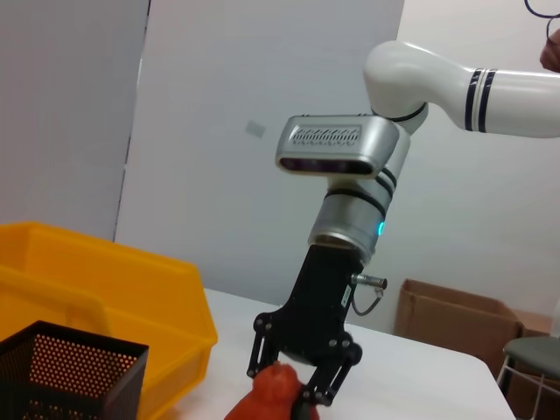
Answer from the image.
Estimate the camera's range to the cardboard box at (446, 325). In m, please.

2.554m

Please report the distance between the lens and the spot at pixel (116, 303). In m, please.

0.500m

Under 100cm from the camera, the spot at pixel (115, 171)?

yes

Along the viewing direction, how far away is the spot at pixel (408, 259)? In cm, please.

282.9cm

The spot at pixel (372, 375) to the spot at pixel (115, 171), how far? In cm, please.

49.8cm

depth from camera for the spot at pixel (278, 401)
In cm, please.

39.0cm

